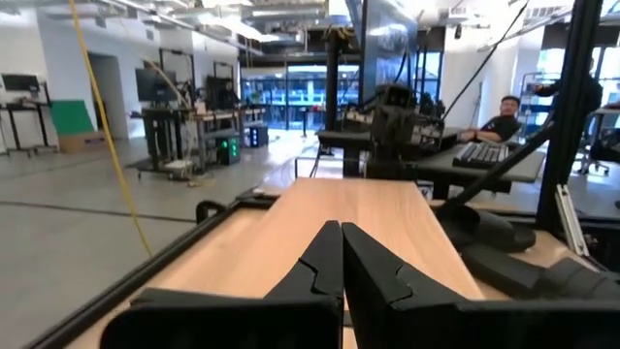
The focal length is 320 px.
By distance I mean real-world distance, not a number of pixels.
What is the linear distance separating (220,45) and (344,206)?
5.88 m

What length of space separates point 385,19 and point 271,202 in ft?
3.01

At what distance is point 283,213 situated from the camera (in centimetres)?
37.2

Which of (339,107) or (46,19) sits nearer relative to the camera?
(339,107)

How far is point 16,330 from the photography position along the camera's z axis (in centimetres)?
158.3

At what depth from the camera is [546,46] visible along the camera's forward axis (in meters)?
4.43

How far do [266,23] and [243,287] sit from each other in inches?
228.03

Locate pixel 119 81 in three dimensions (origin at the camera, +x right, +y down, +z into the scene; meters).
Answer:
(-3.209, -1.563, 5.297)

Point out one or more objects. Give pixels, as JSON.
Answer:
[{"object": "seated person", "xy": [500, 118]}]

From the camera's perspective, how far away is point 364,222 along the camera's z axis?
0.35m

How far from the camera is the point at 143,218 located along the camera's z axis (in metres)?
2.93

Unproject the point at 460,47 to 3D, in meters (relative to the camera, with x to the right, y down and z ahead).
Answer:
(2.287, -1.926, 4.751)

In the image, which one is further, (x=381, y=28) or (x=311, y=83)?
(x=311, y=83)

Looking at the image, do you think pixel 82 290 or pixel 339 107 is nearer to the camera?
pixel 339 107

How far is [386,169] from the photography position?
725mm

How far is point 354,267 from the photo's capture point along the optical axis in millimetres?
82

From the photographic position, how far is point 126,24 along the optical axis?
520.9 centimetres

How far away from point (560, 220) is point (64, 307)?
2.28m
